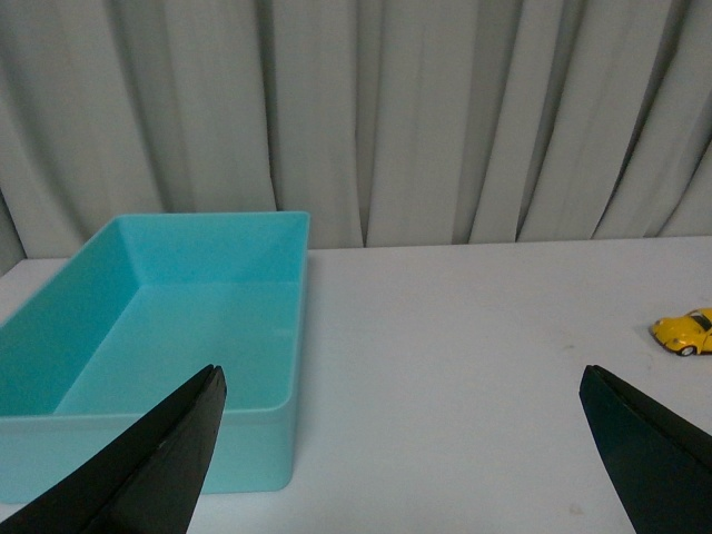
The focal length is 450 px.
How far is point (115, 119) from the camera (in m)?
0.53
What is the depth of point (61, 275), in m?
0.42
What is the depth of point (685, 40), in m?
0.53
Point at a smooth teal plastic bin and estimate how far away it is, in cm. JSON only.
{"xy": [167, 295], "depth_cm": 57.8}
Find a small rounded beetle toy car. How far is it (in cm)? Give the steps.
Pixel: (685, 336)
Edge pixels: (680, 317), (686, 355)
Apparent size = √((686 − 680)² + (355 − 317)²) = 38 px
Real size ≈ 4.1 cm
Depth = focal length × real size / apparent size = 450 × 4.1 / 38 = 48.6 cm
